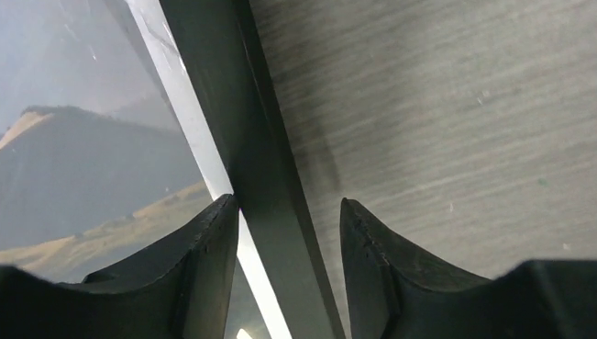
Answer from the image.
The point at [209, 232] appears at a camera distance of 10.5 cm.
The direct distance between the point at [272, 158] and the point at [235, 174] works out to 1.6 cm.
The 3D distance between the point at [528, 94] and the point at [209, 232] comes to 11.3 cm.
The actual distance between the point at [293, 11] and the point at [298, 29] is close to 0.6 cm.
